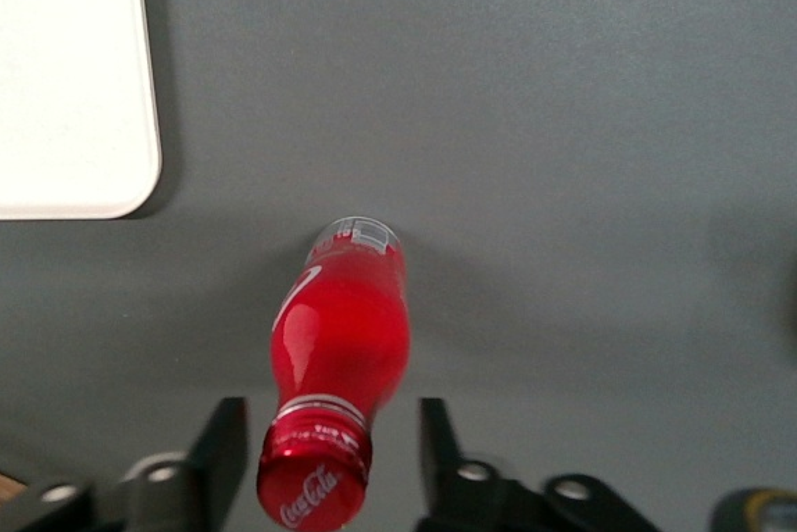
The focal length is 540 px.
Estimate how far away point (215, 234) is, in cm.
29.2
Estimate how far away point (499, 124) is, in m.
0.273
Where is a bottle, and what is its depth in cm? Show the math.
Location: (339, 345)
Edges: (272, 369), (399, 382)
Apparent size = sqrt((399 - 272)**2 + (382 - 369)**2) = 128 px
Actual size ~ 4.0 cm
Depth = focal length * actual size / apparent size = 540 * 4.0 / 128 = 16.9 cm
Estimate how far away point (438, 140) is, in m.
0.276
